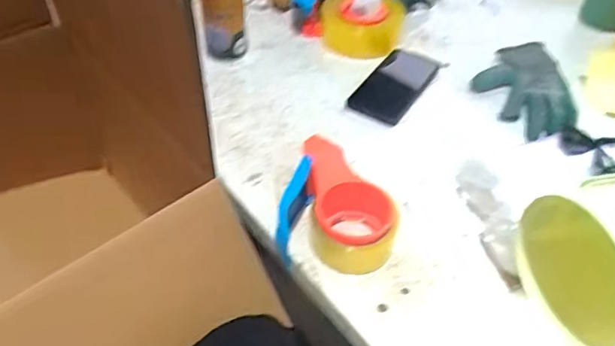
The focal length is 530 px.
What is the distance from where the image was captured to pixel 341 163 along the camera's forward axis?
599mm

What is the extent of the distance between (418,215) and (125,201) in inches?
25.88

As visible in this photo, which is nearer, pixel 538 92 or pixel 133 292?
pixel 133 292

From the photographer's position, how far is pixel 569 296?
530mm

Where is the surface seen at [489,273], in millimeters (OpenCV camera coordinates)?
(189, 104, 553)

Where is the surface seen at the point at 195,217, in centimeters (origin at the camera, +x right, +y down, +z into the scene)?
(-10.7, 4.3, 50.7)

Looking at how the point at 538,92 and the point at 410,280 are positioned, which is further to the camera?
the point at 538,92

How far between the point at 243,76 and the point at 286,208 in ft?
0.97

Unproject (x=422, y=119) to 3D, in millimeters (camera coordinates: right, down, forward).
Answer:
(158, -72, 726)

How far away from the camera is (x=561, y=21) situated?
36.78 inches

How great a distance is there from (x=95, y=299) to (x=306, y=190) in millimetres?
240

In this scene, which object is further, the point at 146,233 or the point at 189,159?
the point at 189,159

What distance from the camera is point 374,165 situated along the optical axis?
26.45 inches

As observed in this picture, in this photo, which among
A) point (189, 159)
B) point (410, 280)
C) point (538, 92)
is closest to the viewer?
point (410, 280)

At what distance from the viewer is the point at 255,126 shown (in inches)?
27.63

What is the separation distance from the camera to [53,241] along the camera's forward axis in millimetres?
1034

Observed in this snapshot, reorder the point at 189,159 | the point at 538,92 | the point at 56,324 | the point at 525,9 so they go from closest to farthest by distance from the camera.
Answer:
1. the point at 56,324
2. the point at 538,92
3. the point at 525,9
4. the point at 189,159

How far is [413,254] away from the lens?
0.57 metres

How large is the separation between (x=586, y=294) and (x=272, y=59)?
0.51 metres

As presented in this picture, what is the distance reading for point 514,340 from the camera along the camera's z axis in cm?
49.1

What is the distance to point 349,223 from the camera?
59.6 centimetres

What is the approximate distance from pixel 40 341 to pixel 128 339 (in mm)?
75

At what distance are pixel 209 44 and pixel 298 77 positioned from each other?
13.5 centimetres
